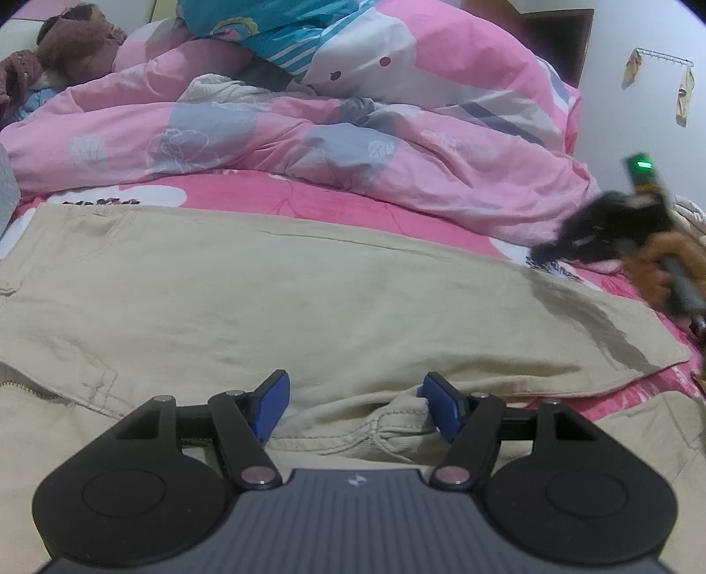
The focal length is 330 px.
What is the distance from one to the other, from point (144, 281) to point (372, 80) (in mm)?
550

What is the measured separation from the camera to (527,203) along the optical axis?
500 mm

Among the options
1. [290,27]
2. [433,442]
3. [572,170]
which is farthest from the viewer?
[572,170]

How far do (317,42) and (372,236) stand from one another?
432 mm

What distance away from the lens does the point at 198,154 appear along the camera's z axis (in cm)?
39.2

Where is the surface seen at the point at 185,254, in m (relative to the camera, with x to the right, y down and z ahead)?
(-0.118, -0.033, 0.206)

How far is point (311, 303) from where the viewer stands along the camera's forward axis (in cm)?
19.9

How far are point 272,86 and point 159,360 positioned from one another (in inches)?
25.94

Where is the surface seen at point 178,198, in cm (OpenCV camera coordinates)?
(-20.2, -11.8, 32.6)

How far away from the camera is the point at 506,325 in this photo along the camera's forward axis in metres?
0.229

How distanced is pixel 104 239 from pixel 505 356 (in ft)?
0.965

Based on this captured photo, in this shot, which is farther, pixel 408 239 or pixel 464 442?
pixel 408 239

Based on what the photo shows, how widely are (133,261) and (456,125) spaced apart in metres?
0.577

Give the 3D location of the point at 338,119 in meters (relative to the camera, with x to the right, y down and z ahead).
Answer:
(-0.032, -0.334, 0.537)

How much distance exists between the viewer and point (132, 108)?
316 mm

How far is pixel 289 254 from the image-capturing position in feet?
0.811

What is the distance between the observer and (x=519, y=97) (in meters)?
0.529

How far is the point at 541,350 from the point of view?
0.679ft

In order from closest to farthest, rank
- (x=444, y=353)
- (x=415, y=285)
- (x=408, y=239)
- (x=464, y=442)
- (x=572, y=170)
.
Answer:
(x=464, y=442)
(x=444, y=353)
(x=415, y=285)
(x=408, y=239)
(x=572, y=170)

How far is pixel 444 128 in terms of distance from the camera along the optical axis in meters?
0.528

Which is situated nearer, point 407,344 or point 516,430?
point 516,430

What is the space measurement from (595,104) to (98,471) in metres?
2.364
